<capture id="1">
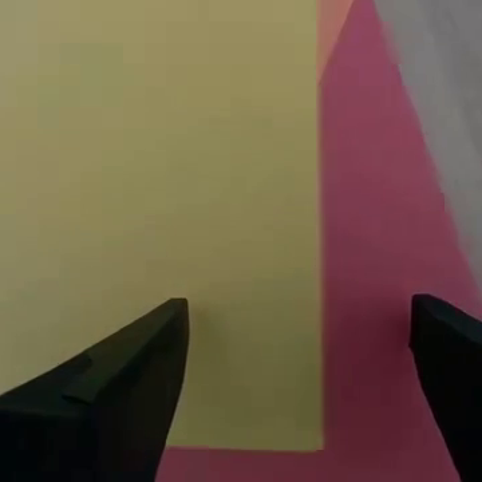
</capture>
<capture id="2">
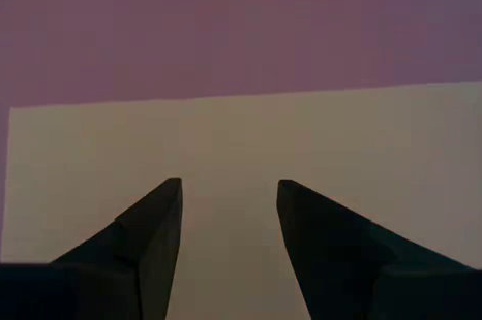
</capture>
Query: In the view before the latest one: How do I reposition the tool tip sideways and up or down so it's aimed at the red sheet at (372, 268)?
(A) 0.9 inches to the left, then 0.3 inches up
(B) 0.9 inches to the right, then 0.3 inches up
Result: (B) 0.9 inches to the right, then 0.3 inches up
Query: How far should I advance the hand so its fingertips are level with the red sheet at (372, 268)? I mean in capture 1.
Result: 0.5 inches
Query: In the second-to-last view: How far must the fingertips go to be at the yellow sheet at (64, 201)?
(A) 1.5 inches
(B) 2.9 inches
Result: (B) 2.9 inches
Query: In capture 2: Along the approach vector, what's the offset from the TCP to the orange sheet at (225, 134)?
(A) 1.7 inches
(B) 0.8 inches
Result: (A) 1.7 inches
